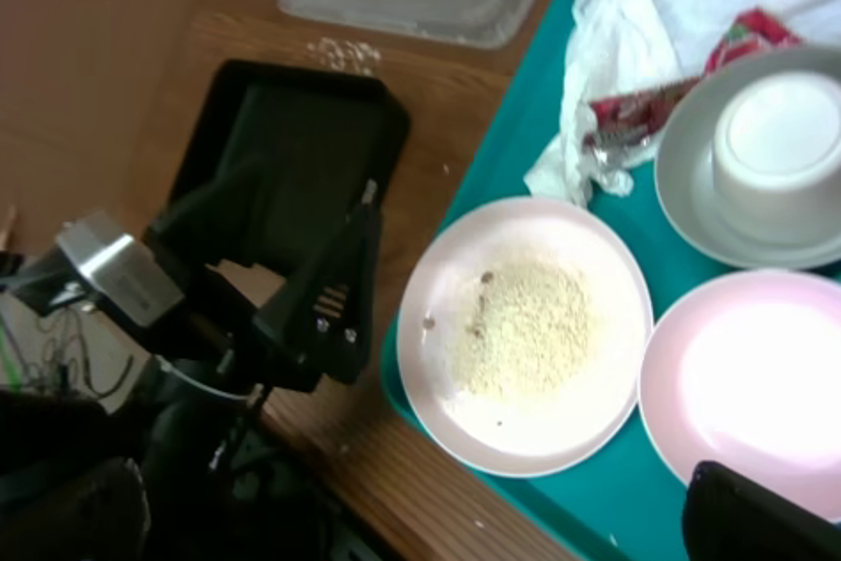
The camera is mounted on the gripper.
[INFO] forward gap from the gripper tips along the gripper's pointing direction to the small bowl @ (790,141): 18 centimetres
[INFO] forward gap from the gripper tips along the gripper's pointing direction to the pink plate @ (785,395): 18 centimetres
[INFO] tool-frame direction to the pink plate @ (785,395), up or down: Down
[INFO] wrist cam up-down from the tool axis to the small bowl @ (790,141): Up 2 centimetres
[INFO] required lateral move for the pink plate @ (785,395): Right
